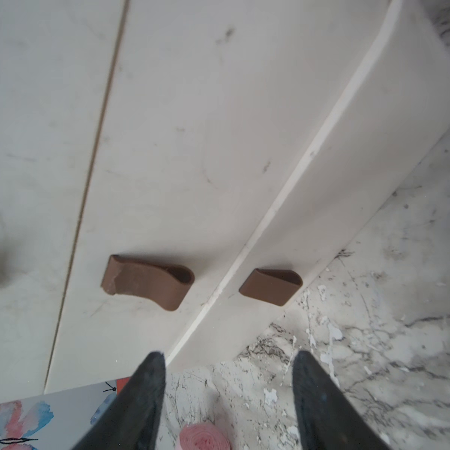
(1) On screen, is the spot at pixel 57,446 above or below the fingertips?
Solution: Below.
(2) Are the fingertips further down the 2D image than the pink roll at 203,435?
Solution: No.
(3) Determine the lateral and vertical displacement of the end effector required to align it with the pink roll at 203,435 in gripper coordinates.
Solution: Left by 0.018 m, then down by 0.184 m.
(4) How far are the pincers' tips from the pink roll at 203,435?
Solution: 0.196 m.
